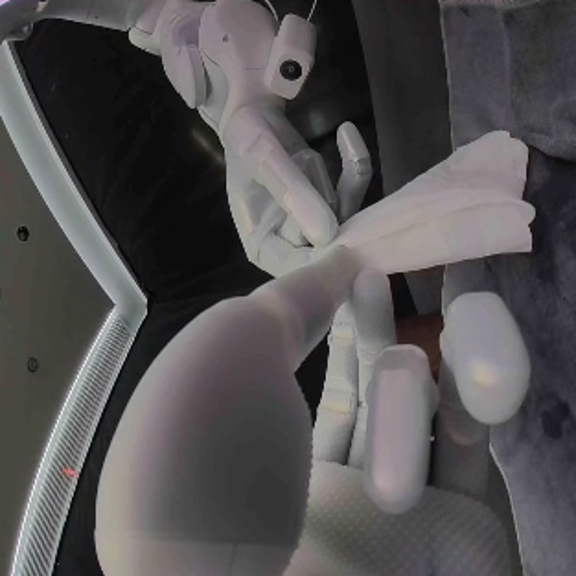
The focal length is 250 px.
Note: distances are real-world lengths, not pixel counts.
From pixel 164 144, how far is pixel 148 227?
1.467 feet

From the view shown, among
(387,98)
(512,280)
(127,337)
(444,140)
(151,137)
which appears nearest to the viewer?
(512,280)

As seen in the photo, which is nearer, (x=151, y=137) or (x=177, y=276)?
(x=151, y=137)

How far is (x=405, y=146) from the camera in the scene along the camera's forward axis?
0.37 metres

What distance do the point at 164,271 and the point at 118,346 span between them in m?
0.48

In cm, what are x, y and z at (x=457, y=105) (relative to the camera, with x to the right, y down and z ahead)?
(14.5, -13.6, 17.4)

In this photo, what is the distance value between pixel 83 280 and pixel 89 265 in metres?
0.08

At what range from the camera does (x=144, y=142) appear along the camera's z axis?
104.0 cm

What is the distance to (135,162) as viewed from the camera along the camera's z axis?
1.11 metres

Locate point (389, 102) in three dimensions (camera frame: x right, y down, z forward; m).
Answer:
(0.176, -0.275, 0.394)

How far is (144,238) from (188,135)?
2.099 feet

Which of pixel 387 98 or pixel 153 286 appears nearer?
pixel 387 98

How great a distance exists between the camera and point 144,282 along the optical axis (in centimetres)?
159.7

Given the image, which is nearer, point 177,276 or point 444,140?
point 444,140

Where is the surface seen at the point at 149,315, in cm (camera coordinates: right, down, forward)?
(-91.8, 11.9, 152.3)

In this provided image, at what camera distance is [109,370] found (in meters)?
1.25

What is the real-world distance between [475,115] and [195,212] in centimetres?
123.3

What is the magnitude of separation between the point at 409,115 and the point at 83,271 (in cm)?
167.3

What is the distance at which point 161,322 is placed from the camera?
55.29 inches

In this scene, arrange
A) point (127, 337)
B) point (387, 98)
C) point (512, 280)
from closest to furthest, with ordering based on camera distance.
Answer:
point (512, 280) < point (387, 98) < point (127, 337)

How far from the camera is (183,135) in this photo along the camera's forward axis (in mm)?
998

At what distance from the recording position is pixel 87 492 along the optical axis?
33.99 inches

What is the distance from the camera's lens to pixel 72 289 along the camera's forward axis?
3.790ft
